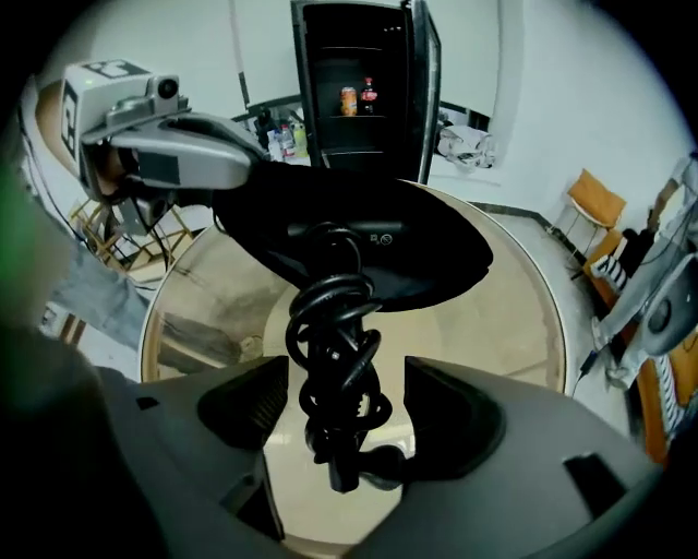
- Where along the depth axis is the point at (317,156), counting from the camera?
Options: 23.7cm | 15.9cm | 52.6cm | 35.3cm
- 52.6cm
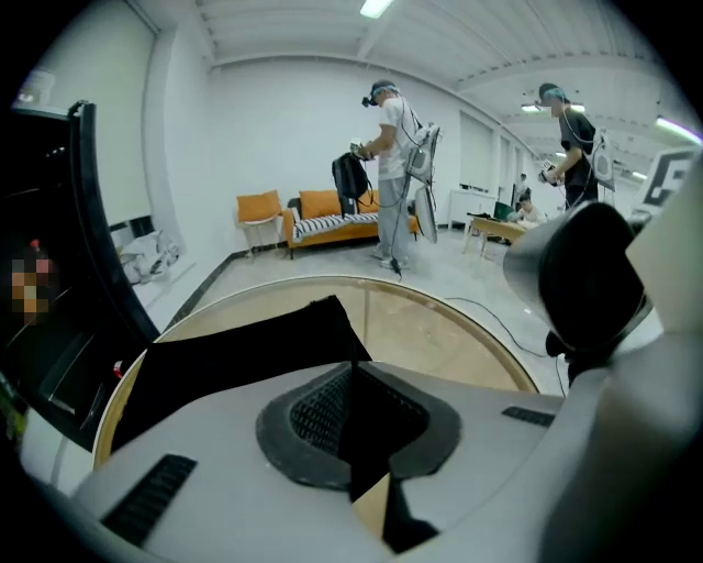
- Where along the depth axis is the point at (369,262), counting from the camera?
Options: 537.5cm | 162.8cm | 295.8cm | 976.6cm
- 162.8cm
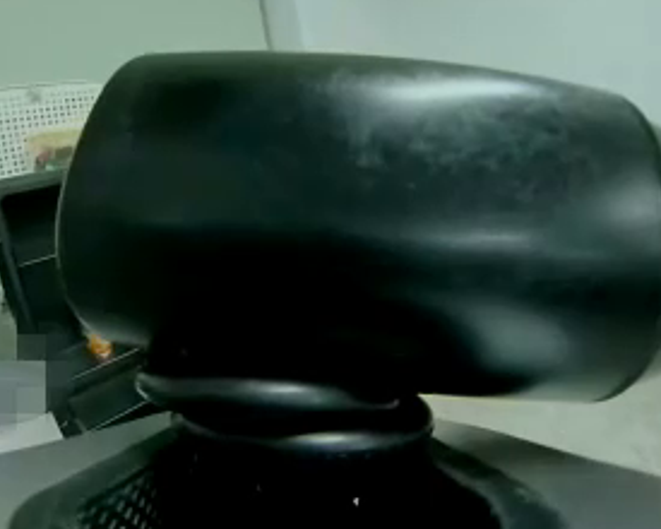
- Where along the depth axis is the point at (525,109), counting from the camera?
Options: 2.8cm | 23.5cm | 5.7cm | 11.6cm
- 5.7cm
